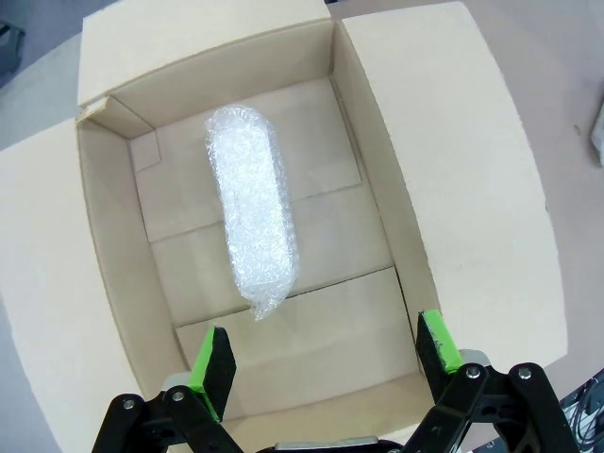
Prompt: So how far away from us is the surface at (x=227, y=296) in this picture?
(A) 13.6 inches
(B) 7.5 inches
(C) 24.7 inches
Response: (A)

Prompt: Would the surface at (x=26, y=105) be more than 90 inches from the camera in this shot?
(A) Yes
(B) No
Response: (B)

Prompt: Does the surface at (x=593, y=214) lie beyond 30 inches of the camera?
(A) Yes
(B) No
Response: (B)

Prompt: What is the distance between the surface at (x=296, y=217) and the surface at (x=498, y=352), measured point to point?
(A) 4.5 inches
(B) 9.0 inches
(C) 2.2 inches
Response: (B)

Prompt: Which is at a greater distance from the camera, the surface at (x=554, y=267) or the surface at (x=313, y=370)?
(A) the surface at (x=313, y=370)
(B) the surface at (x=554, y=267)
Response: (A)

Prompt: Need depth of the surface at (x=296, y=217) from the camera.
(A) 6.3 inches
(B) 13.6 inches
Response: (B)

